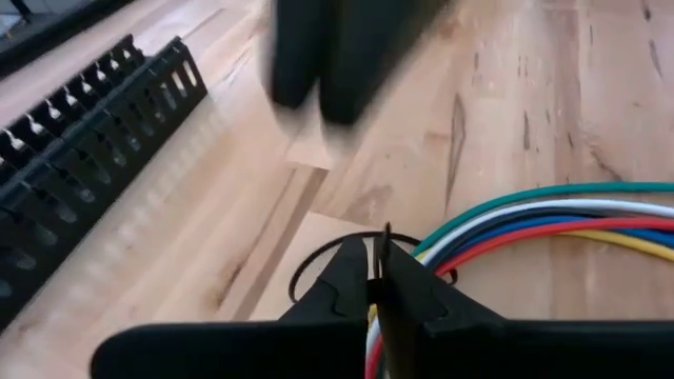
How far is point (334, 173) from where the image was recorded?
0.678 ft

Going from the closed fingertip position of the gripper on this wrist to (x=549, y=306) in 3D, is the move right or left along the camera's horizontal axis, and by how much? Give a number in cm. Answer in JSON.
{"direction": "right", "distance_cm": 7.8}

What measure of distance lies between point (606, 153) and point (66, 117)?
33.1cm

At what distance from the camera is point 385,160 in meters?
0.208

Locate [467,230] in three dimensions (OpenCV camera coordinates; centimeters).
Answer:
(6.1, 1.8, 16.3)

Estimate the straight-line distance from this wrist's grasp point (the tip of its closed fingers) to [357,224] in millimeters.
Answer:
71

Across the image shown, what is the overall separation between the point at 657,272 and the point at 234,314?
0.614 feet

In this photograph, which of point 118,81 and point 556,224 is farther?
point 118,81

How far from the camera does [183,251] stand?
182 millimetres

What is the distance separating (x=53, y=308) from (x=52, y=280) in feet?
0.059

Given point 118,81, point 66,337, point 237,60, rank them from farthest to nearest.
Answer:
point 237,60
point 118,81
point 66,337

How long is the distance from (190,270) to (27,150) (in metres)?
0.132

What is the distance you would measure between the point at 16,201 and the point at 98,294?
0.058 metres

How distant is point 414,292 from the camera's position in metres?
0.068

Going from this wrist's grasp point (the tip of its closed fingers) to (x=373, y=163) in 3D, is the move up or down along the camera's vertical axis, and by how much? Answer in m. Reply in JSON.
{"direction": "up", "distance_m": 0.037}

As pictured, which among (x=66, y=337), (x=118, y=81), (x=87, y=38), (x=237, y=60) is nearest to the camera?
(x=66, y=337)

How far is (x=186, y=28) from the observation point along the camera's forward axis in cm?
36.4

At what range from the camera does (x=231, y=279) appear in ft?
0.551

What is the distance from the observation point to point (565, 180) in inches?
7.20

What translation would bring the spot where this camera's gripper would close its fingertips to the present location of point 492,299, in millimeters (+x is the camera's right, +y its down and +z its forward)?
(56, 27, 37)

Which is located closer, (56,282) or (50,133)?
(56,282)

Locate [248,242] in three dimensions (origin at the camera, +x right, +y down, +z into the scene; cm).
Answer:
(-4.9, 2.6, 18.1)

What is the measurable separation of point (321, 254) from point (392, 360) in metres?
0.096

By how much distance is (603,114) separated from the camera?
213mm

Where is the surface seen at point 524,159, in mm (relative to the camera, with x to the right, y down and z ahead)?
(107, -19, 196)

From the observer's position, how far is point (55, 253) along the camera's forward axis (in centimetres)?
17.9

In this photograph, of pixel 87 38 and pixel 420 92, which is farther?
pixel 87 38
